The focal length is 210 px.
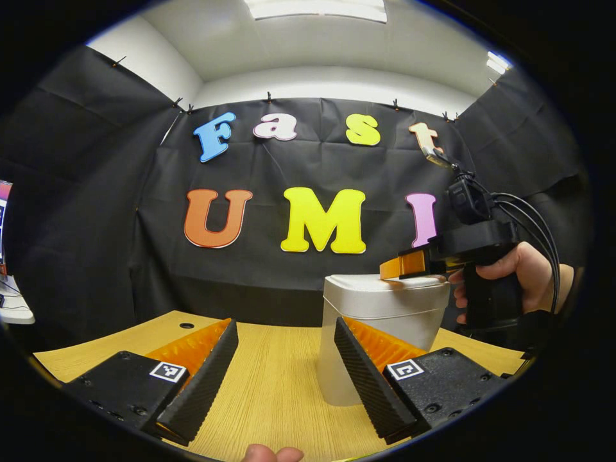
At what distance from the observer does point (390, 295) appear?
0.233 m

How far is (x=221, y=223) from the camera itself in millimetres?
778

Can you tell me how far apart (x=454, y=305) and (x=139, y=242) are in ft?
4.751

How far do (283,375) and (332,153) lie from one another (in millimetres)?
946

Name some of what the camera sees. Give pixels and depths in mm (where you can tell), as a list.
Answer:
- white desktop bin (393, 317): 231 mm
- small white side table (11, 308)
- wooden table (272, 384): 311 mm

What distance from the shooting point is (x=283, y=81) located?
3.347 ft

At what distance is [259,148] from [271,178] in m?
0.192

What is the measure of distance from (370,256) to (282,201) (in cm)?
44.1

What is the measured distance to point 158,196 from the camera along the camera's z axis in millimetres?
713

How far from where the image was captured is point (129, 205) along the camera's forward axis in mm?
618

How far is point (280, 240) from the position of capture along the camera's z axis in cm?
78.3

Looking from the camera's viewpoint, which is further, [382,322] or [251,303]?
[251,303]

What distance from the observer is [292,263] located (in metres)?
0.759

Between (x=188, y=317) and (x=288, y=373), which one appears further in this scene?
(x=188, y=317)

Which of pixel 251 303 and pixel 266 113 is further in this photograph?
pixel 266 113

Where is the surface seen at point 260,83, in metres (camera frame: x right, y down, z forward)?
(-0.285, -1.125, 1.005)

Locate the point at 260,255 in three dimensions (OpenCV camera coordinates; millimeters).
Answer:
(-180, 106, 756)

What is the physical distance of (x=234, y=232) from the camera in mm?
774
